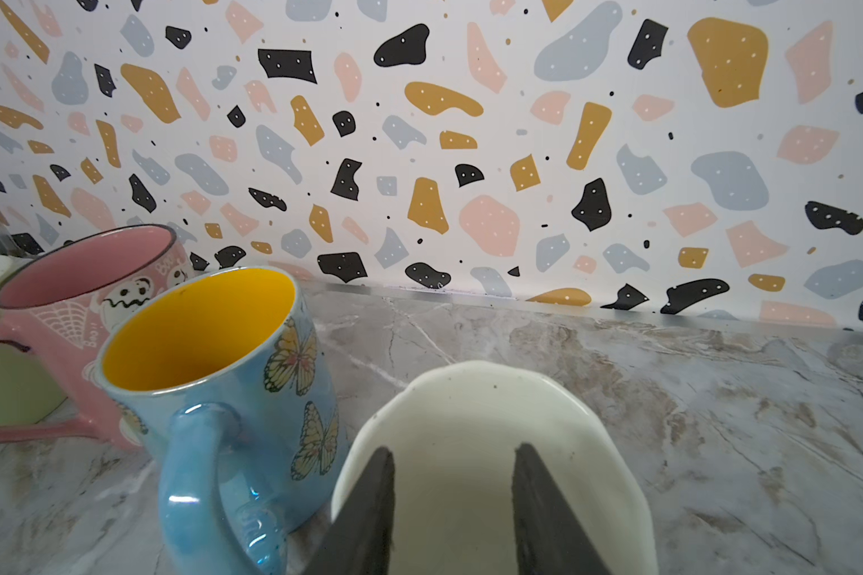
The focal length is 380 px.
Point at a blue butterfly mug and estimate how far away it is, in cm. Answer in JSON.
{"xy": [201, 348], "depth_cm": 20.4}
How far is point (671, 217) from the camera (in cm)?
31.5
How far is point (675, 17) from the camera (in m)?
0.25
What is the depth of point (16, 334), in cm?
19.7
